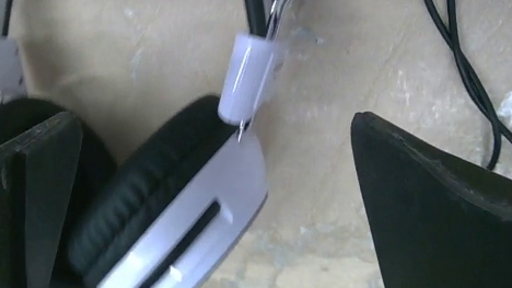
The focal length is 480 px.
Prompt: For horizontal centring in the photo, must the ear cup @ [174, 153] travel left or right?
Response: right

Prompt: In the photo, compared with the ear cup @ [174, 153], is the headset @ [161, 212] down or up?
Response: down

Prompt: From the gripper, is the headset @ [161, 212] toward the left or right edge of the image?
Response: left

